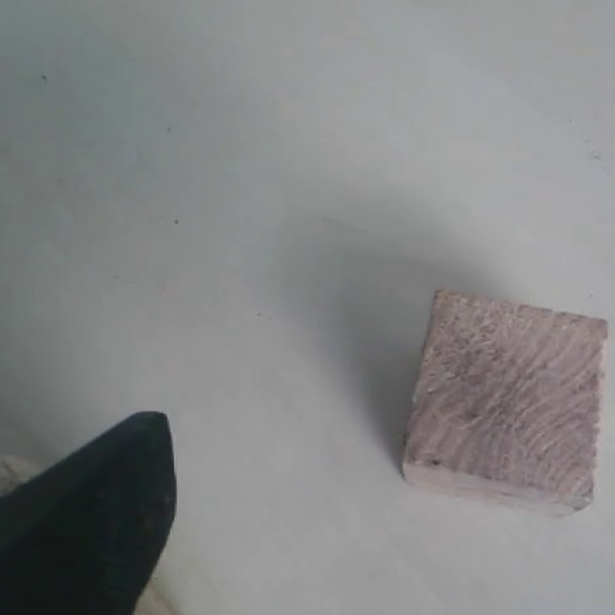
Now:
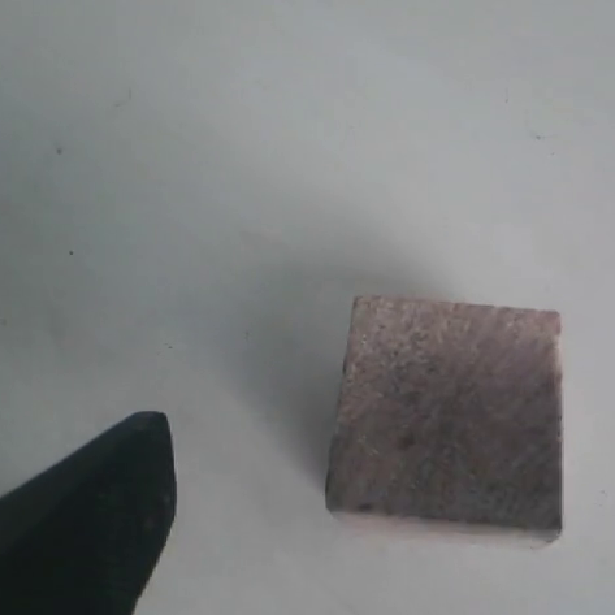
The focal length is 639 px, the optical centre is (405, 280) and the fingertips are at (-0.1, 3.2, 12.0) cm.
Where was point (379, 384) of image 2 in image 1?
[451, 365]
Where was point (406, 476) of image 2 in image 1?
[469, 442]
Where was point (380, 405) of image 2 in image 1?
[451, 382]
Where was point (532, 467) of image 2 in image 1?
[573, 446]
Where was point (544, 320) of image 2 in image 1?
[594, 326]
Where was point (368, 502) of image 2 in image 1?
[438, 459]
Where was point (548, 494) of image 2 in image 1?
[584, 469]
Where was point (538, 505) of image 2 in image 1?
[576, 476]
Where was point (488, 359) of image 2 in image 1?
[544, 354]
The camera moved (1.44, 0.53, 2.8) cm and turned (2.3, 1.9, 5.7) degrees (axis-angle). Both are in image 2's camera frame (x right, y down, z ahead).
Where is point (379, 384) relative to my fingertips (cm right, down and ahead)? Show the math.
In image 1: (451, 365)
Lens distortion: small
Corrected for the turn = (451, 365) rotated by (-2.3, -1.9, -5.7) degrees = (440, 387)
Shift in x = 440 - 379 = 61 px
Pixels from centre = 440 - 405 = 35 px
Depth = (focal length * move right - pixels from centre * move ahead) / shift = (639 * 1.44 - 35 * 2.8) / 61 = (920.16 - 98) / 61 = 822.16 / 61 = 13.5 cm
Right of the camera = (x - centre x) * depth / focal length = (379 - 405) * 13.5 / 639 = -0.5 cm
Down from the camera = (y - centre y) * depth / focal length = (384 - 280) * 13.5 / 639 = 2.2 cm
From the fingertips = (right, down, depth) - fingertips = (-0.5, 2.2, 13.5) - (-0.1, 3.2, 12.0) = (-0.4, -1.0, 1.5) cm
Between the fingers? no
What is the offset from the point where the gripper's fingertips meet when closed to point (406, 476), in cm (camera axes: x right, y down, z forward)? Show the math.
In image 1: (469, 442)
Lens distortion: small
Corrected for the turn = (469, 442) rotated by (-2.3, -1.9, -5.7) degrees = (465, 463)
Shift in x = 465 - 406 = 59 px
Pixels from centre = 465 - 405 = 60 px
Depth = (focal length * move right - pixels from centre * move ahead) / shift = (639 * 1.44 - 60 * 2.8) / 59 = (920.16 - 168) / 59 = 752.16 / 59 = 12.7 cm
Right of the camera = (x - centre x) * depth / focal length = (406 - 405) * 12.7 / 639 = 0.0 cm
Down from the camera = (y - centre y) * depth / focal length = (476 - 280) * 12.7 / 639 = 3.9 cm
From the fingertips = (right, down, depth) - fingertips = (0.0, 3.9, 12.7) - (-0.1, 3.2, 12.0) = (0.1, 0.7, 0.7) cm
Between the fingers? yes
